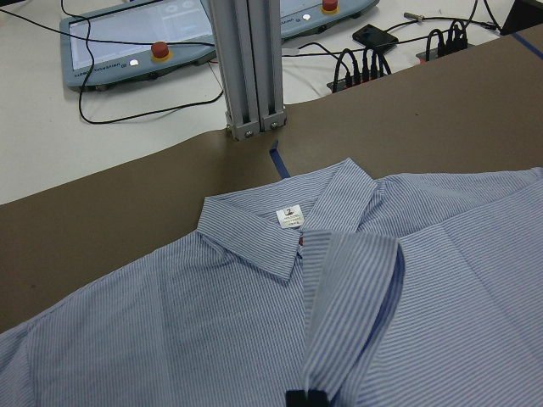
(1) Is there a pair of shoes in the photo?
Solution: No, there are no shoes in view.
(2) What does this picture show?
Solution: A blue and white striped collared shirt is laid out with part of its front folded over, near a metal post, cables and two devices with red buttons.
(3) I need to know which is nearer the camera, the surface at (74, 274) or the surface at (113, 379).
Solution: The surface at (113, 379)
(4) What depth would a depth sensor at the camera report for the surface at (190, 291)? Round it.
Solution: About 37 centimetres
(5) What depth does the camera see the aluminium post @ (250, 69) at? Round it.
Solution: About 39 centimetres
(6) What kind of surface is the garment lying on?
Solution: A flat brown surface
